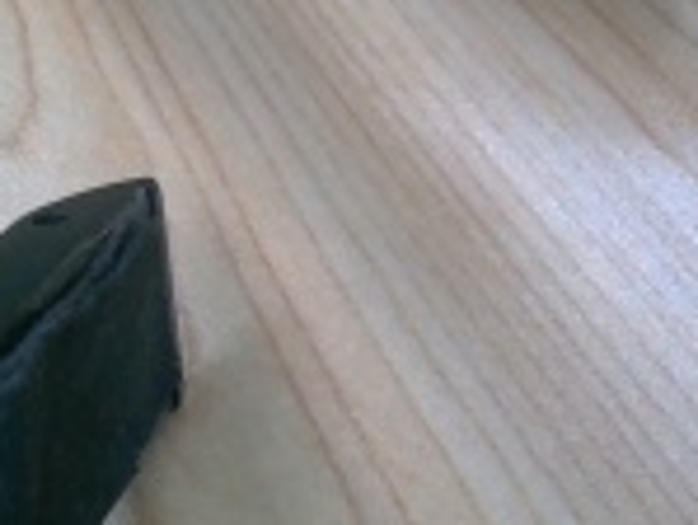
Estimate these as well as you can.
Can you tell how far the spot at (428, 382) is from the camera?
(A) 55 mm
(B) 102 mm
(B)
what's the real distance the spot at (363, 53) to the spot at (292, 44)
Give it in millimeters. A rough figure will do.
8 mm
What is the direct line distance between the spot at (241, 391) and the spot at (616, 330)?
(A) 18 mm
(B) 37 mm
(B)
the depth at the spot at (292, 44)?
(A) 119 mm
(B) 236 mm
(A)
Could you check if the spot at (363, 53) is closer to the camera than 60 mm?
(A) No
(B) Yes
(A)
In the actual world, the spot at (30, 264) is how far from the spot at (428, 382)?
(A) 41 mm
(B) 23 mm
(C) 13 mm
(A)
